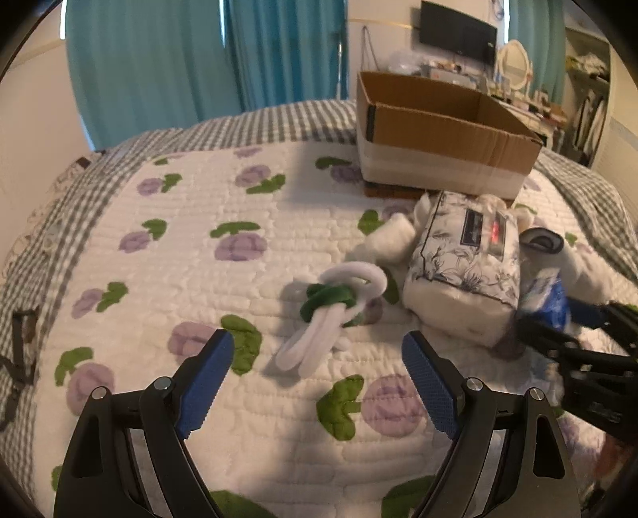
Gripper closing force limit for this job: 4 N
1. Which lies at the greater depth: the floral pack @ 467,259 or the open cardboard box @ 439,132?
the open cardboard box
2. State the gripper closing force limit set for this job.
4 N
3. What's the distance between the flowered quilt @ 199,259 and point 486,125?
45 cm
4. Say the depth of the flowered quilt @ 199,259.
22 cm
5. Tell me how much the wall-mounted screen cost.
I can't tell the screen's price from a photo.
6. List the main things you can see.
I can see a flowered quilt on a bed, a cardboard box, a looped white item with a green band, a floral-patterned package, teal curtains, a wall-mounted screen, an oval mirror and black gripper jaws.
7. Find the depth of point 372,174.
25 cm
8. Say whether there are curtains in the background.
Yes, there are curtains in the background.
